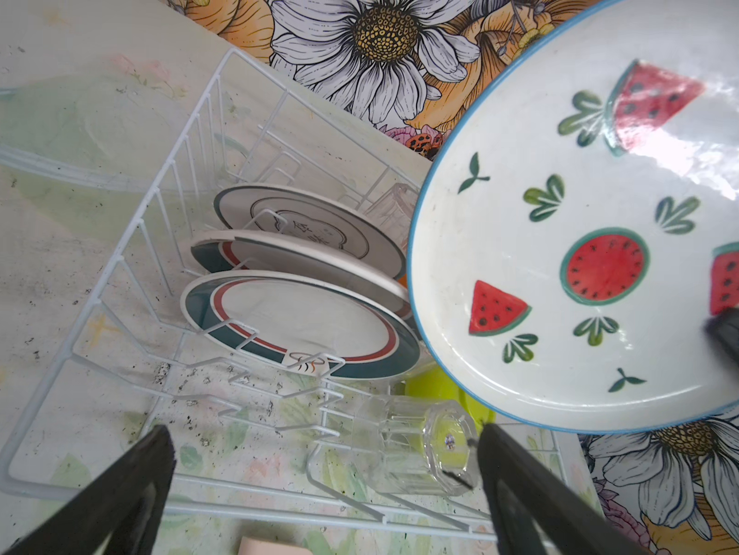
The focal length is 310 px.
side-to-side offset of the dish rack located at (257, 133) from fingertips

Left 9.2 cm.

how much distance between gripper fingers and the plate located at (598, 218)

Around 16.4 cm.

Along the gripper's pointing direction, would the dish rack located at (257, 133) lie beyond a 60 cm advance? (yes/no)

No.

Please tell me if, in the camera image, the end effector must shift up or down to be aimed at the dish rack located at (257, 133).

Up.

